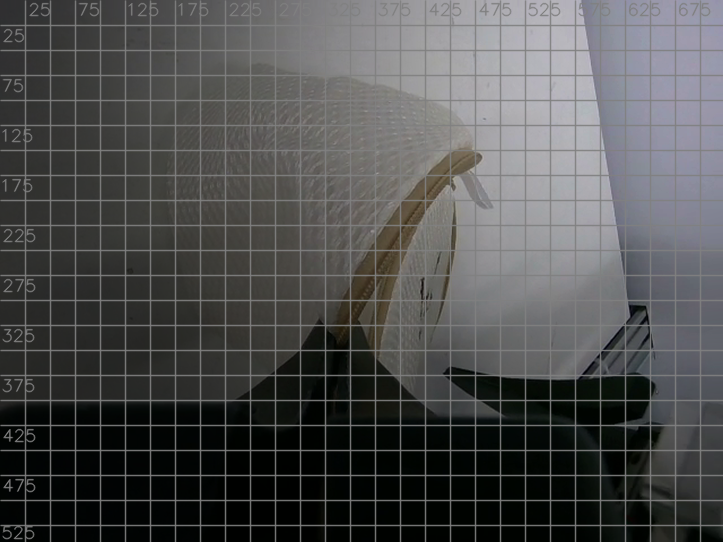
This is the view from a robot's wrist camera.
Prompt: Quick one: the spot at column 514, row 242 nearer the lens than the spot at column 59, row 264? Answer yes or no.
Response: No.

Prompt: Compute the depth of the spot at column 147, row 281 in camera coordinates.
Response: 21.6 cm.

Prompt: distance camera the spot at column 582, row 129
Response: 54.4 cm.

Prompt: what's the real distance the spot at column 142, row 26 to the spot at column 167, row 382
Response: 17.8 cm.

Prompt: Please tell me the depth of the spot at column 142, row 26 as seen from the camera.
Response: 21.7 cm.

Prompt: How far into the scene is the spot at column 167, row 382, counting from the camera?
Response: 22.2 cm.

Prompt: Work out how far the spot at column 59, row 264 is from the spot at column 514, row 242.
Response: 37.6 cm.

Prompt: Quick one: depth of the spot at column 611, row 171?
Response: 63.8 cm.

